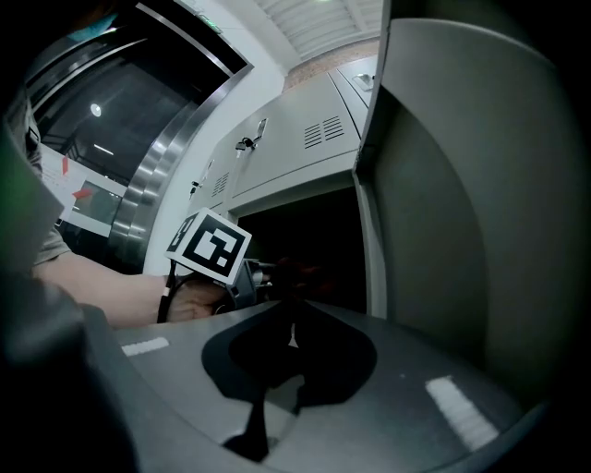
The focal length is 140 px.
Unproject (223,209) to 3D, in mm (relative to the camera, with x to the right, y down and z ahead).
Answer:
(-158, -50, 290)

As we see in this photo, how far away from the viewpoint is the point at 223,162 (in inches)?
15.72

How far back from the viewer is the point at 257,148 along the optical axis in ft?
0.988

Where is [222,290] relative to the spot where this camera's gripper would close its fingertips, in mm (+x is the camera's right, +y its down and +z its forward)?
(-80, 17, 42)

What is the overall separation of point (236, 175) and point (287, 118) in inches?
7.33

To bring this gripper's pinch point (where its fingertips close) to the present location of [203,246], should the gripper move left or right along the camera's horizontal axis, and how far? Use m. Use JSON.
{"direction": "left", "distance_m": 0.084}

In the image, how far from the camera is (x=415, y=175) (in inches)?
2.57

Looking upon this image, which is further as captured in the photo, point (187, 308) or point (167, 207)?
point (167, 207)

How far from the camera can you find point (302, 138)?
0.227 meters

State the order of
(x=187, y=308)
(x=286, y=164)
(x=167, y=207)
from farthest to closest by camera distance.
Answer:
(x=167, y=207) → (x=286, y=164) → (x=187, y=308)

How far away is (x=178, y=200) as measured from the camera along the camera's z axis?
0.453m

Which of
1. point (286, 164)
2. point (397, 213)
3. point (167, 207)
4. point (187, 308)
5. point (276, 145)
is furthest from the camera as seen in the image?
point (167, 207)

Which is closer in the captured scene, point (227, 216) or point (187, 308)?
point (187, 308)

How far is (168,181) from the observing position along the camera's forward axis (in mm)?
408

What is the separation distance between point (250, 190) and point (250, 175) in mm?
46

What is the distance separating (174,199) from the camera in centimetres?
43.7

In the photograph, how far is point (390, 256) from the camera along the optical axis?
4.13 inches

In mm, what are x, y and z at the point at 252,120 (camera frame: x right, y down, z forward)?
(-150, -397, 409)

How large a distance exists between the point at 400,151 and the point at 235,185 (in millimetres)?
305

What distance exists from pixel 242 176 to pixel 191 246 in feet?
0.731

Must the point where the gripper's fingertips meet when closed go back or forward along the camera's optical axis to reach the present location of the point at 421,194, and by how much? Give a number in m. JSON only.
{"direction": "back", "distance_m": 0.044}

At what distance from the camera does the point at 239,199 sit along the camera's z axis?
0.872ft

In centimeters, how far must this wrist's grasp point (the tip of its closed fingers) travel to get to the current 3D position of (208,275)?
7.8

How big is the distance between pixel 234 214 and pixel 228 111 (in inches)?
35.63

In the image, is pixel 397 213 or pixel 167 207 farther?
pixel 167 207

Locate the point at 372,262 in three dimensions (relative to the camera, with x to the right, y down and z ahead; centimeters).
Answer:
(7.1, 2.8, 11.6)

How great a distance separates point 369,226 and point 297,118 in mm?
287
